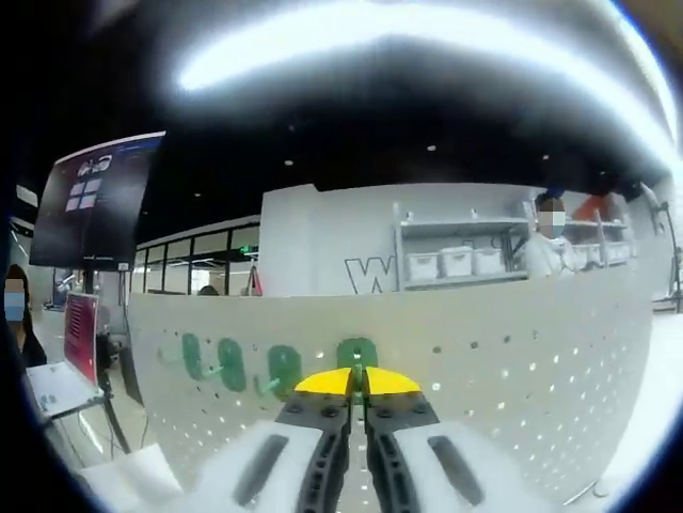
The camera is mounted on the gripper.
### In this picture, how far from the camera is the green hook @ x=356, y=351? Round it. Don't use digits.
Thirteen centimetres

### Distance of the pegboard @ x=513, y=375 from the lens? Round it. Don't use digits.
Eleven centimetres

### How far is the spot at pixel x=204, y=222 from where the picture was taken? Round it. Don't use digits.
Three hundred fifty-one centimetres

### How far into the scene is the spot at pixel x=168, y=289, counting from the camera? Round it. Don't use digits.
Three hundred fifty-nine centimetres

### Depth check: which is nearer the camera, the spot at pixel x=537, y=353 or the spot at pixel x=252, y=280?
The spot at pixel x=537, y=353

